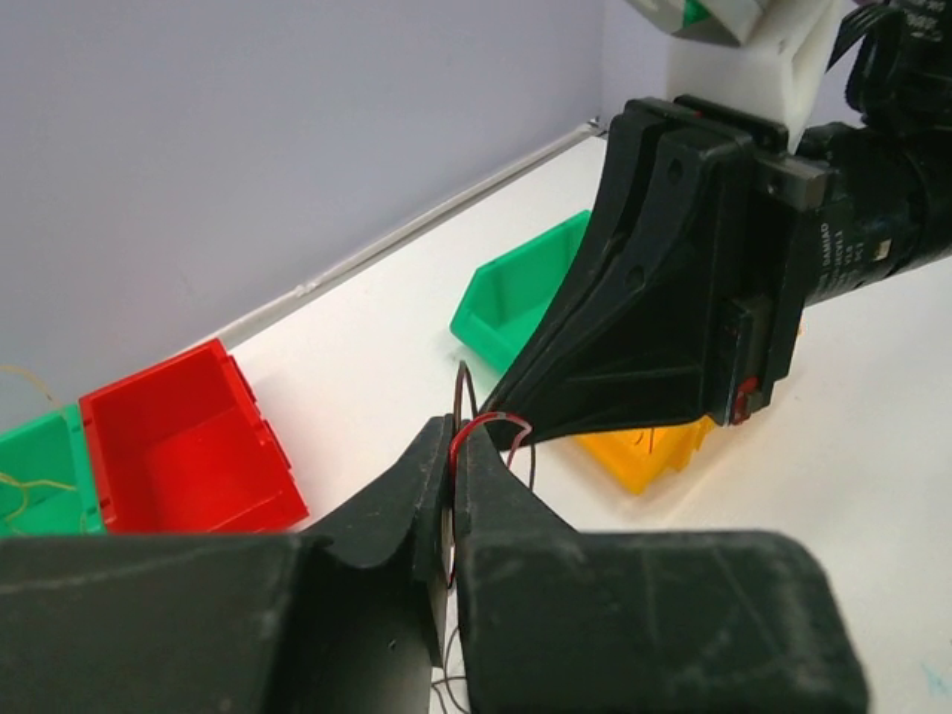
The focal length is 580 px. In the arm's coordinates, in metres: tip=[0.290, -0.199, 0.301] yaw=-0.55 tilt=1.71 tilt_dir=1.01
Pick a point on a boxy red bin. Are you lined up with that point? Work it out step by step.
Boxy red bin: at (186, 457)
Where the gripper would land if lowered vertically: below the picture
Gap right in the picture ≈ -0.287 m
Gap up in the picture ≈ 0.221 m
Picture right, in the arm's axes = (cos(yaw), sin(yaw)) = (cos(-0.55), sin(-0.55)) = (0.853, -0.523)
Picture up, in the arm's axes = (-sin(yaw), cos(yaw)) = (0.523, 0.853)
Move = gap right * picture right + gap up * picture up = -0.287 * (0.853, -0.523) + 0.221 * (0.523, 0.853) = (-0.129, 0.339) m
New position = tip + move = (0.290, -0.199) + (-0.129, 0.339) = (0.161, 0.140) m
Length of the move = sqrt((-0.129)^2 + 0.339^2) = 0.363 m
Lined up (within 0.02 m)? 0.363 >= 0.02, so no
